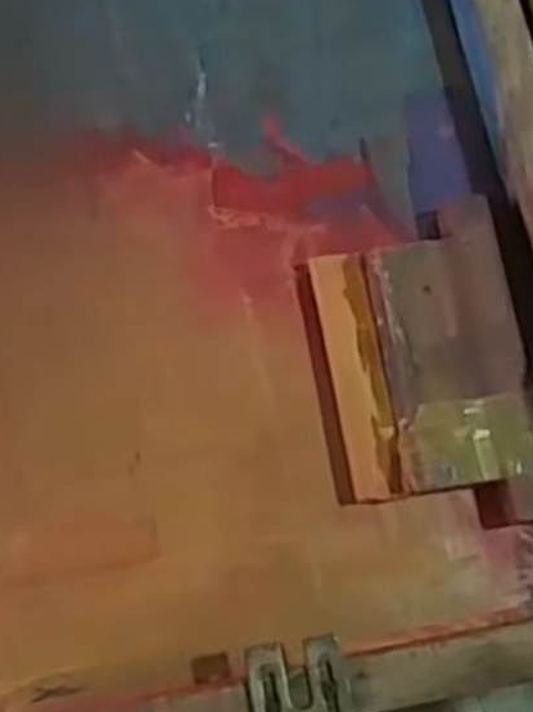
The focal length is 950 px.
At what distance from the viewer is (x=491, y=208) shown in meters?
0.609

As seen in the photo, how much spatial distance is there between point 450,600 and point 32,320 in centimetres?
29.8

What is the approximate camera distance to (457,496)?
1.855 ft

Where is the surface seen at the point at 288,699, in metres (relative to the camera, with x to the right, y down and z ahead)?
(0.011, 0.181, 0.491)

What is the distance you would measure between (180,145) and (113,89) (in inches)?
2.33

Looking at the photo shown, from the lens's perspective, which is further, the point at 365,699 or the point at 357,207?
the point at 357,207

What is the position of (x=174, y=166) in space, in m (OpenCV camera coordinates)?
(-0.061, -0.122, 0.620)

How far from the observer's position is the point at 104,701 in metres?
0.520

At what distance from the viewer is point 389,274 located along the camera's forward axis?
581 millimetres

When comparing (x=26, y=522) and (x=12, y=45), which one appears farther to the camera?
(x=12, y=45)

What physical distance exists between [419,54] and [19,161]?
0.274 m

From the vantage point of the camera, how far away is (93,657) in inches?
20.91

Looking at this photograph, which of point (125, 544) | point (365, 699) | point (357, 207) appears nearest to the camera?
point (365, 699)

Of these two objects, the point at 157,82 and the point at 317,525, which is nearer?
the point at 317,525

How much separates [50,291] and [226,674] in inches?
9.94

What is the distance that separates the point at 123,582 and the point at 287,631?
3.86 inches

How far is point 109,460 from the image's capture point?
0.559m

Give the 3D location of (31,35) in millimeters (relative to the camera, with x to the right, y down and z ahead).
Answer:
(-156, -211, 634)

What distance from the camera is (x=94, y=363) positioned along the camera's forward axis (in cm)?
57.1

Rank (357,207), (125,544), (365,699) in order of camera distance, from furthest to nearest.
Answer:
(357,207) > (125,544) > (365,699)

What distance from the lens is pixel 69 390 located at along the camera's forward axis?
56.6cm

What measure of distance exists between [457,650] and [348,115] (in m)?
0.346

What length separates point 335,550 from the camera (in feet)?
1.805
